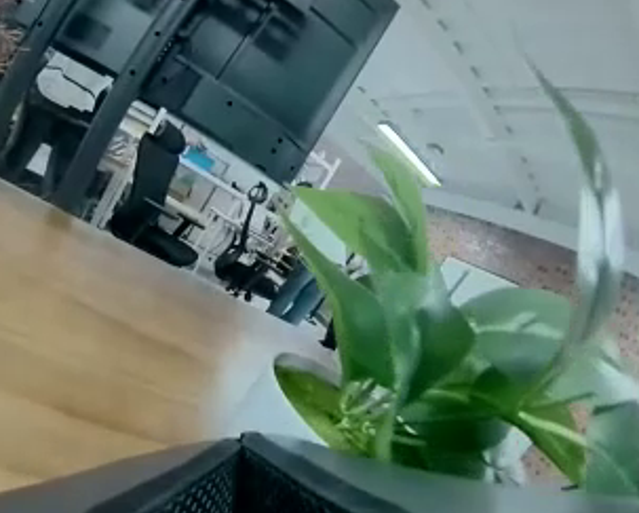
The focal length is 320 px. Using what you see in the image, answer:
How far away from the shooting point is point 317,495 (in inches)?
2.68

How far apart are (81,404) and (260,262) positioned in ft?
8.25

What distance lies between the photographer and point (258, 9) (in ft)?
2.26

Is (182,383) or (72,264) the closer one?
(182,383)

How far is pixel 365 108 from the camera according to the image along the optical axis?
13.530 feet

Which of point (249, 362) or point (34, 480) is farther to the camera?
point (249, 362)

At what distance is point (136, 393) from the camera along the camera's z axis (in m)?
0.17

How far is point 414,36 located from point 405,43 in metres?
0.14

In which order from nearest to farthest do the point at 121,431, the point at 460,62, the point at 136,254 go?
the point at 121,431
the point at 136,254
the point at 460,62

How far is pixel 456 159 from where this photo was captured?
163.58 inches

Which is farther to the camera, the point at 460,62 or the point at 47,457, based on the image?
the point at 460,62

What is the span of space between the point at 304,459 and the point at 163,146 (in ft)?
7.19

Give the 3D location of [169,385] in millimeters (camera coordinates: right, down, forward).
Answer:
(-107, 96, 205)

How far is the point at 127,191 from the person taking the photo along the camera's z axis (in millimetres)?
1920

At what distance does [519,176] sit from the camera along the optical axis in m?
3.62

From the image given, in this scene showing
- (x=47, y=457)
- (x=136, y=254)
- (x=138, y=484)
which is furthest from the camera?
(x=136, y=254)

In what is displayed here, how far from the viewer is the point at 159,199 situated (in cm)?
199.3

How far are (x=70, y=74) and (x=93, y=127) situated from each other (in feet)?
3.73

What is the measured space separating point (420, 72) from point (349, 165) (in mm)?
1622

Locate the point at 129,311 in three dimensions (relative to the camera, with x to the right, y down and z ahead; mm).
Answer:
(-178, 51, 262)

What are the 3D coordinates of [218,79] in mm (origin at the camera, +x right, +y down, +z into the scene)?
(-220, -427, 685)

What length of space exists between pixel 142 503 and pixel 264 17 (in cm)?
92.7

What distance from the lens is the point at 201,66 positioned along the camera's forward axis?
2.160 ft
